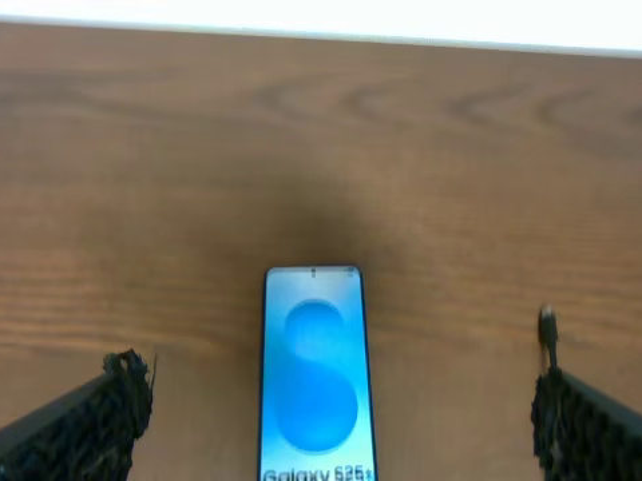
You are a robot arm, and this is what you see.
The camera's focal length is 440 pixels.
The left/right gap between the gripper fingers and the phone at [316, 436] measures 0.016 m to the left.
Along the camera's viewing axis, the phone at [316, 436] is 0.282 m out.
